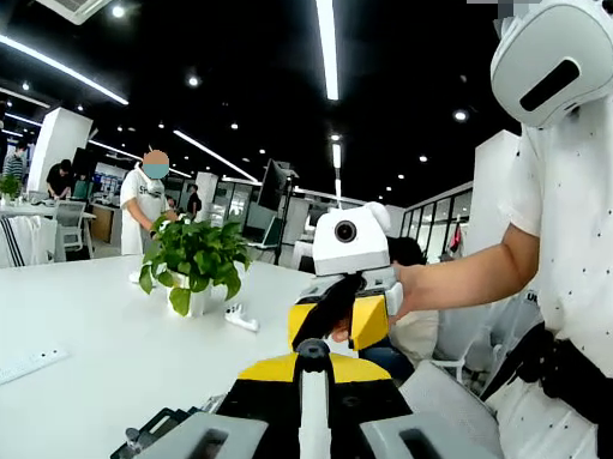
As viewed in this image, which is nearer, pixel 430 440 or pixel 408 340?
pixel 430 440

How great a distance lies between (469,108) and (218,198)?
202.33 inches

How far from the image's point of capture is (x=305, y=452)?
271 mm

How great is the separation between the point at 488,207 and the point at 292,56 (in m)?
2.678

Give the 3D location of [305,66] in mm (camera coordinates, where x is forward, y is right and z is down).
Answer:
(2464, -15, -1874)

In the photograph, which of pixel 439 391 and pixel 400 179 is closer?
pixel 439 391

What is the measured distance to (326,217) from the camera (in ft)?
0.859

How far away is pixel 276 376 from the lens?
8.3 centimetres

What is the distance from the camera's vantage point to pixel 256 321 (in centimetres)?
69.0

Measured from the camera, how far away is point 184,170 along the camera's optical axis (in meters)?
5.467

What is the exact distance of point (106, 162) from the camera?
4601 millimetres

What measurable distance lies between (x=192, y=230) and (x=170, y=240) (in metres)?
0.073

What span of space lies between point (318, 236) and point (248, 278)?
1.142 m

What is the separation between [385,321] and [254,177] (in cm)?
589.7

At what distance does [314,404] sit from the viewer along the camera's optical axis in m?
0.406

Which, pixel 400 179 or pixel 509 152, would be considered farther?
pixel 400 179

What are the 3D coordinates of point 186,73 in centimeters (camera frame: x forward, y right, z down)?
(268.7, -162.1, -215.8)

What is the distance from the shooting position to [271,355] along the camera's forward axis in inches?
22.82

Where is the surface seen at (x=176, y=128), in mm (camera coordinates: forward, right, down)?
(4318, -2584, -2062)

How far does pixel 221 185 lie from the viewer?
5.592 m

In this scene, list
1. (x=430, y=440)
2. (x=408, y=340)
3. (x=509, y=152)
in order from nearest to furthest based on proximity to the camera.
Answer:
1. (x=430, y=440)
2. (x=408, y=340)
3. (x=509, y=152)

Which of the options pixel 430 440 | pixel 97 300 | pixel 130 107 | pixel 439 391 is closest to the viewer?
pixel 430 440

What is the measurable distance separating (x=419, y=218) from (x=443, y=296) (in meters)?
5.320
